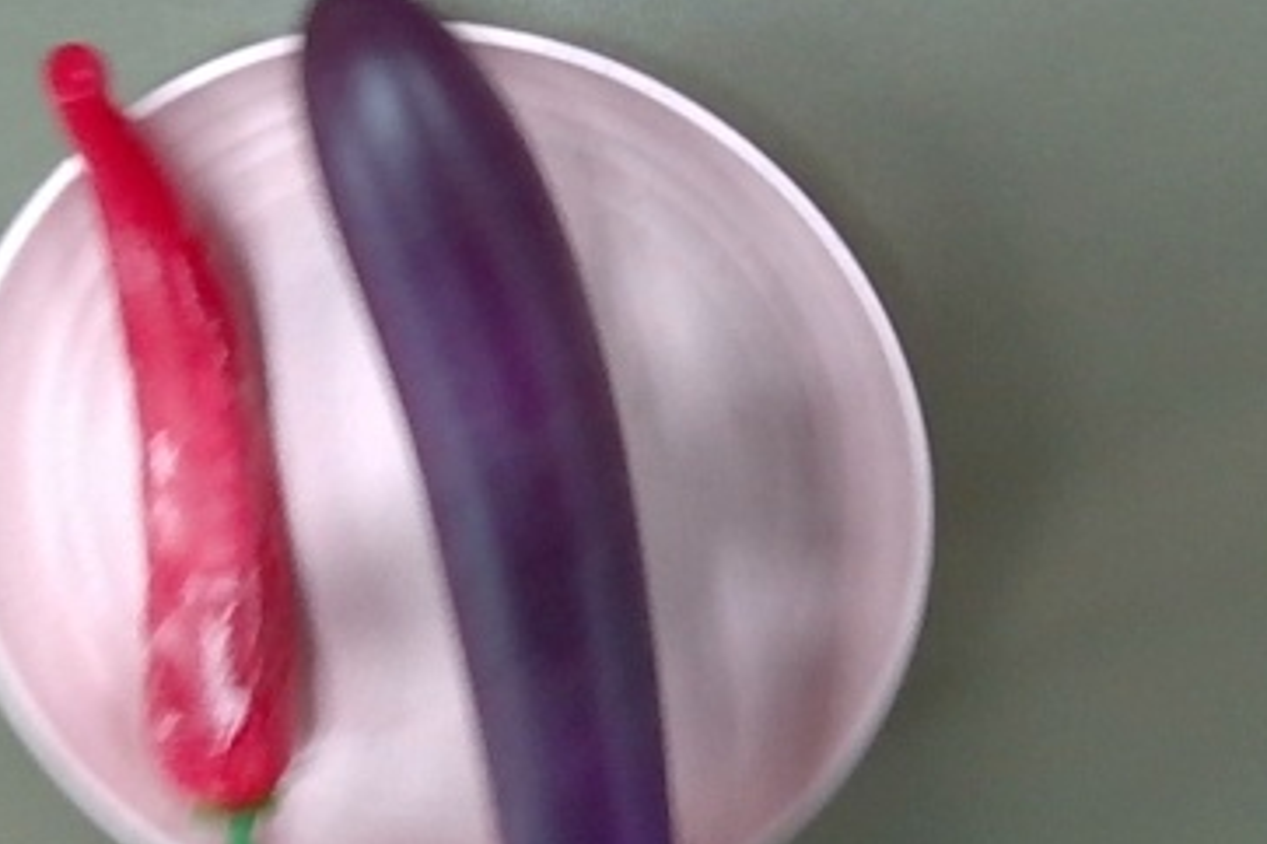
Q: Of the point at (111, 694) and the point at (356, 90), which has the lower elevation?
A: the point at (111, 694)
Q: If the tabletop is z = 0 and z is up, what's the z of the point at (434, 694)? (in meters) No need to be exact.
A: 0.00 meters
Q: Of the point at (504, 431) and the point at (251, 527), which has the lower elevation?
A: the point at (251, 527)
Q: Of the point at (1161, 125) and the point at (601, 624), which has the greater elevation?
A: the point at (601, 624)
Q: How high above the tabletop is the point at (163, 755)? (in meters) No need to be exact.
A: 0.03 meters
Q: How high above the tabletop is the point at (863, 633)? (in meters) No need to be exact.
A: 0.02 meters
